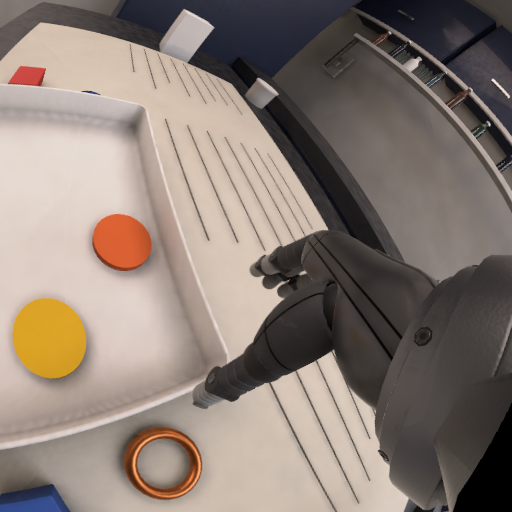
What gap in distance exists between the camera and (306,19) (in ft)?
3.811

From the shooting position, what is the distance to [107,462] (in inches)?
4.90

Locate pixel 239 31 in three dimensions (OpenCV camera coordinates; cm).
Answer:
(-11.0, -150.0, 115.1)

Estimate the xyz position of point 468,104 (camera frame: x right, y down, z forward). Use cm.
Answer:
(166.1, -118.4, 113.3)

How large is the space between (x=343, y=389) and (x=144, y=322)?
347 millimetres

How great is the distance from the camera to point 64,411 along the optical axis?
0.124 m

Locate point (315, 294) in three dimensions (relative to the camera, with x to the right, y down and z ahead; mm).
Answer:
(19, 12, 77)

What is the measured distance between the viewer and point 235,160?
20.40 inches

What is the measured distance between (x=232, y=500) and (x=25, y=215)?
36.2 cm

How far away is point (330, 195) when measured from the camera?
1.063m

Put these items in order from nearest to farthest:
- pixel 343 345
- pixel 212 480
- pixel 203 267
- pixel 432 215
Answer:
pixel 343 345, pixel 212 480, pixel 203 267, pixel 432 215

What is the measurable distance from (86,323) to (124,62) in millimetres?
657

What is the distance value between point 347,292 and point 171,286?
22.6 cm

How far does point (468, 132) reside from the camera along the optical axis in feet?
3.204

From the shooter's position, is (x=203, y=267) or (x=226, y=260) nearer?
(x=203, y=267)

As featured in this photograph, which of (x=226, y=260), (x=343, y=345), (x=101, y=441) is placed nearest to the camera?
(x=343, y=345)

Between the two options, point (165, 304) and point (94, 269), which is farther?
point (165, 304)

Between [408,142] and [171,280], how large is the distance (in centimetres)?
213.6

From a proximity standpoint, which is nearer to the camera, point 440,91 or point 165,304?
point 165,304

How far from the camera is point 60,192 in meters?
0.208

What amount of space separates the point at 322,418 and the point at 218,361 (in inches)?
8.50

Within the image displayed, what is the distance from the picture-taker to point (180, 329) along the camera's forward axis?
240 millimetres

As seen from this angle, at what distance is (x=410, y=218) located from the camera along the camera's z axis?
167.7 cm
